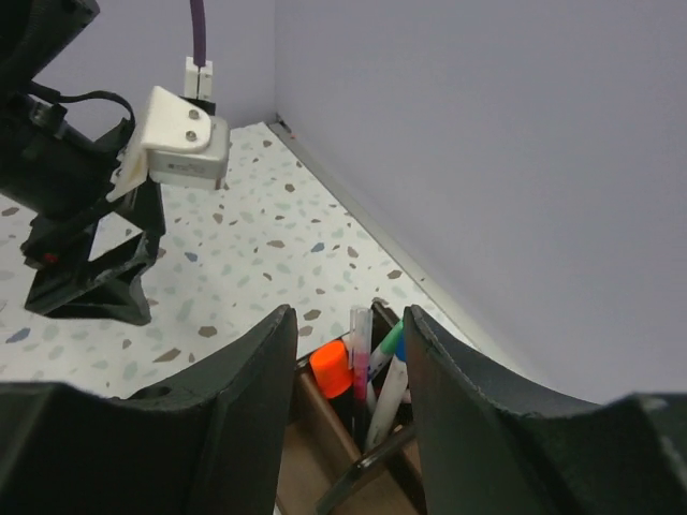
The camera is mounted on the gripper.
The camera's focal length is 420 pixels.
### The pink pen seen at <360, 355> or the spot at <452, 405>: which one is nearer the camera?
The spot at <452, 405>.

### What's the range from the camera to the spot at <389, 348>, in millimeters?
288 mm.

### The spot at <190, 287> or the spot at <303, 23>, which one's closer?
The spot at <190, 287>.

### What's the as-the-crow-flies distance from the spot at <190, 287> to the pink pen seen at <360, 355>, in millimeters?
275 mm.

### i need the depth for the spot at <522, 368>
I need it in millimeters.
468 mm.

### From this vantage point, how far off is the spot at <4, 205>, in millimeters?
528 mm.

### Camera-to-spot at <229, 296> range, in millimeters?
477 mm.

